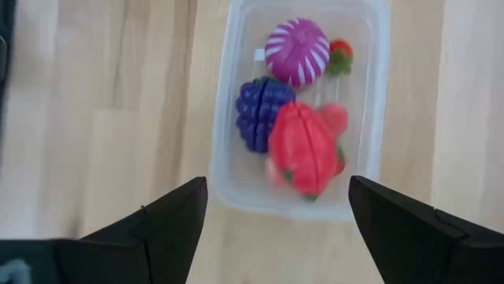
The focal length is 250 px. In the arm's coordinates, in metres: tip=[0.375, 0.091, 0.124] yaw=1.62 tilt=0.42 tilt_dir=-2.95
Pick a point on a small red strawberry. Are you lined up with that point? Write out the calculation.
Small red strawberry: pixel (342, 52)
Spot straight below the gripper: (273, 173)
Offset right in the image ≈ 0.059 m
Offset up in the image ≈ 0.103 m
Image right, in the arm's axes = (cos(yaw), sin(yaw)) = (cos(1.62), sin(1.62)) = (-0.049, 0.999)
Image up, in the arm's axes = (-sin(yaw), cos(yaw)) = (-0.999, -0.049)
Move = offset right × image right + offset up × image up = 0.059 × (-0.049, 0.999) + 0.103 × (-0.999, -0.049) = (-0.106, 0.054) m
Target = tip + move = (0.375, 0.091) + (-0.106, 0.054) = (0.269, 0.145) m
Distance to move = √((-0.106)² + 0.054²) = 0.119 m
Lined up (within 0.02 m)? 0.119 ≥ 0.02, so no
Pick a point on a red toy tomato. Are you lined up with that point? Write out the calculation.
Red toy tomato: pixel (307, 162)
Spot straight below the gripper: (273, 173)
Offset right in the image ≈ 0.023 m
Offset up in the image ≈ 0.010 m
Image right, in the arm's axes = (cos(yaw), sin(yaw)) = (cos(1.62), sin(1.62)) = (-0.049, 0.999)
Image up, in the arm's axes = (-sin(yaw), cos(yaw)) = (-0.999, -0.049)
Move = offset right × image right + offset up × image up = 0.023 × (-0.049, 0.999) + 0.010 × (-0.999, -0.049) = (-0.011, 0.022) m
Target = tip + move = (0.375, 0.091) + (-0.011, 0.022) = (0.364, 0.113) m
Distance to move = √((-0.011)² + 0.022²) = 0.025 m
Lined up (within 0.02 m)? 0.025 ≥ 0.02, so no
